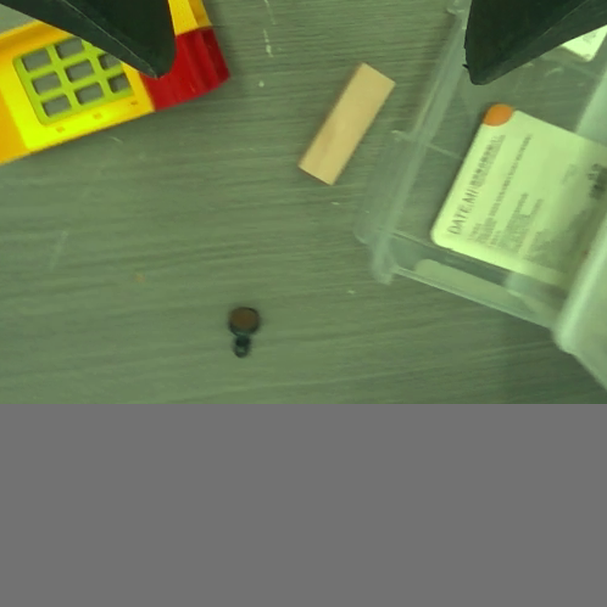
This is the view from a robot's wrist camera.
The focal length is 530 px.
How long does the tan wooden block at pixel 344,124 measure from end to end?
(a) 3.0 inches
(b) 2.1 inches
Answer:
a
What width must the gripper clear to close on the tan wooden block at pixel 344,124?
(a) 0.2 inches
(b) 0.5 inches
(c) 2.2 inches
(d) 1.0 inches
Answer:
d
